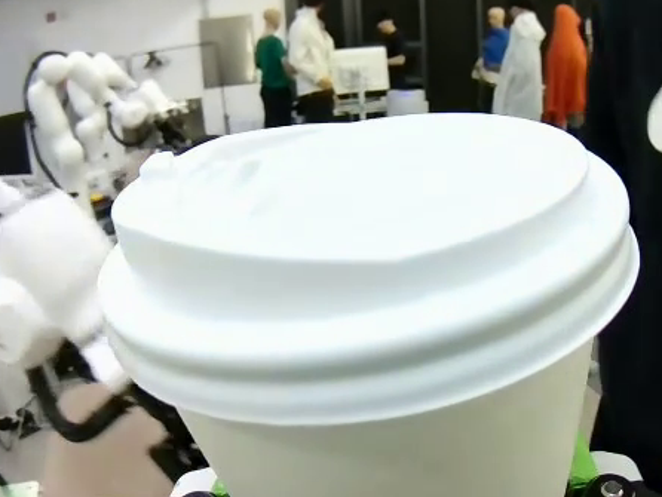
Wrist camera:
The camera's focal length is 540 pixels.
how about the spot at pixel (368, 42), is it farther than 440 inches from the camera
no

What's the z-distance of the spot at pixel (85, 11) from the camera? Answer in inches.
about 207.1 inches

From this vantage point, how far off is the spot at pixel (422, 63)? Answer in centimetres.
about 624.7 centimetres

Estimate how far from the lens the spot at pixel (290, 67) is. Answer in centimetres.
about 411.9 centimetres

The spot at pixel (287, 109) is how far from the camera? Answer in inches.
about 183.3 inches

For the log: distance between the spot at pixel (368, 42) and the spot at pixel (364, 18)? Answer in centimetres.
about 29.2 centimetres

